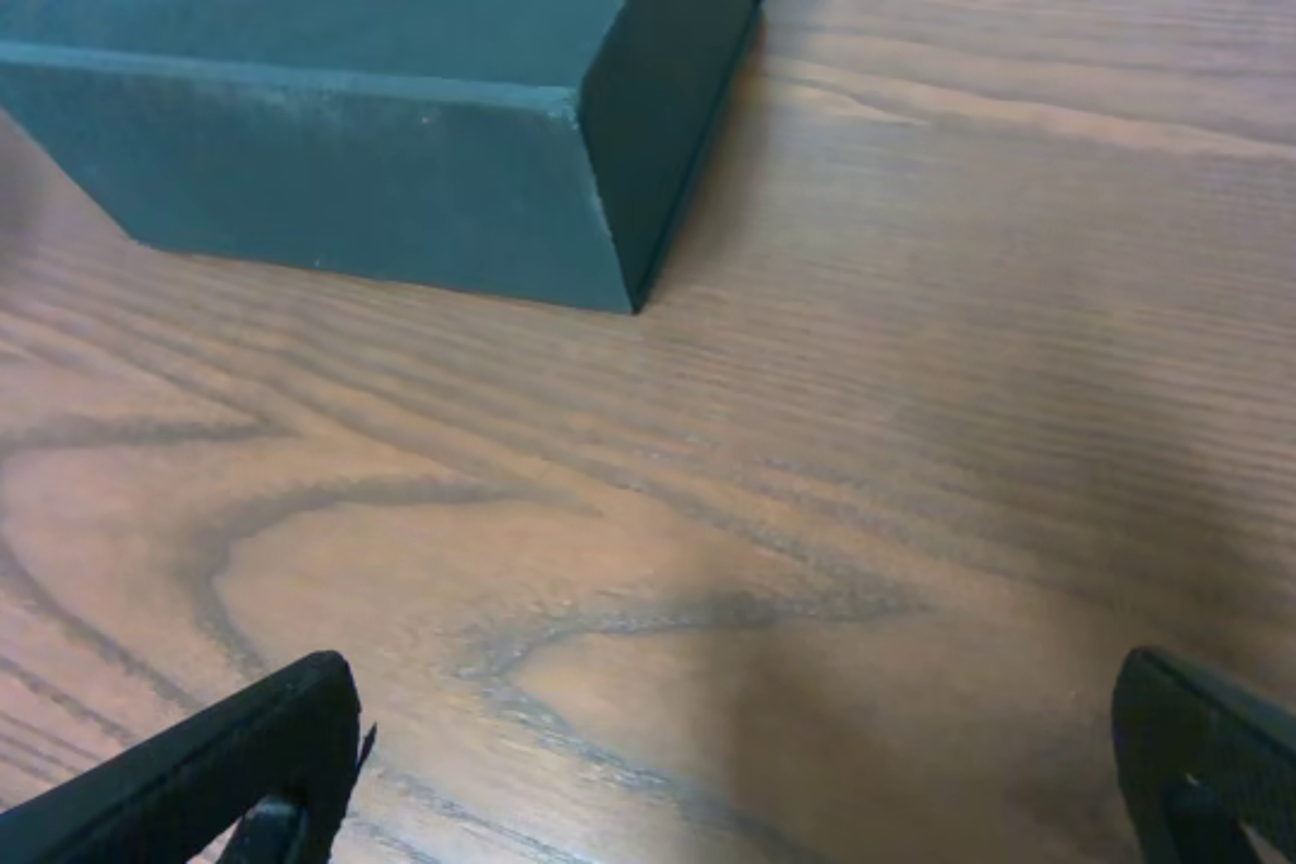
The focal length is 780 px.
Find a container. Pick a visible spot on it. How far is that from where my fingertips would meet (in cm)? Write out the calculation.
Where the fingertips would meet: pixel (720, 714), depth ≈ 9.5 cm
Container: pixel (370, 121), depth ≈ 20.4 cm
Forward = object depth - fingertip depth = 20.4 - 9.5 = 10.9 cm
Right of the fingertips ≈ -9.3 cm
Down from the fingertips ≈ -11.6 cm
Straight-line distance = sqrt(forward^2 + right^2 + down^2) = sqrt(10.9^2 + (-9.3)^2 + (-11.6)^2) = 18.4 cm
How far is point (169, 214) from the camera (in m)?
0.269
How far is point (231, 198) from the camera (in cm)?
25.0
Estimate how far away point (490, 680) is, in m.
0.194
